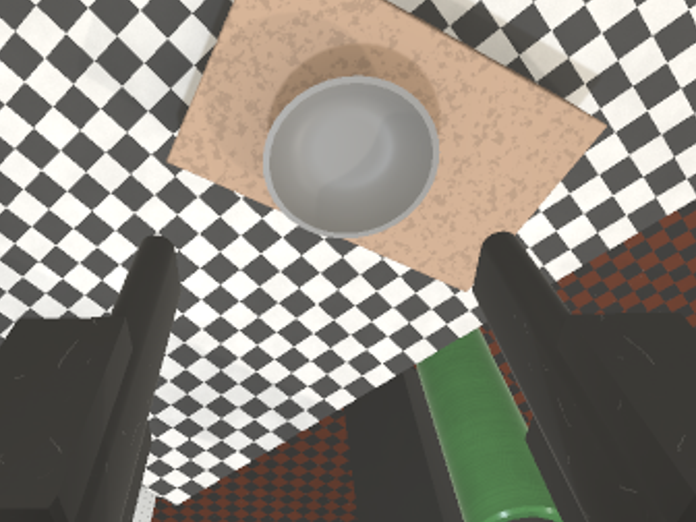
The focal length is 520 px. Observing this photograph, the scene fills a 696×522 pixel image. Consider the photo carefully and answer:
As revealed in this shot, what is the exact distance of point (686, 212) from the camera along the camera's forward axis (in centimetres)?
151.0

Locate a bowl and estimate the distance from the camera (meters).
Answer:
(351, 156), 0.255 meters

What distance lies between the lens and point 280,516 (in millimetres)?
2139

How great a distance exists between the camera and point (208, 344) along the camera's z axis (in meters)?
0.37

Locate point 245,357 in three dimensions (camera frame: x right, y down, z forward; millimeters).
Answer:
(-77, 70, 382)

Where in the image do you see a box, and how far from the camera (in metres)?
(361, 34), 0.226 metres

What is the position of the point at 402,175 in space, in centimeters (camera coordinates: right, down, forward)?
(2.5, -4.2, 25.7)

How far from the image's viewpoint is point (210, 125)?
0.24 metres

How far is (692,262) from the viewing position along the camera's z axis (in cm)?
161.0

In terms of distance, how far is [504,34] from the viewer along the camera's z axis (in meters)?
0.27

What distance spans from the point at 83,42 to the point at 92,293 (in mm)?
166

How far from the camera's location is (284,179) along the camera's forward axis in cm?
24.8

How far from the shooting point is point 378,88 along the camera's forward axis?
22.3 cm
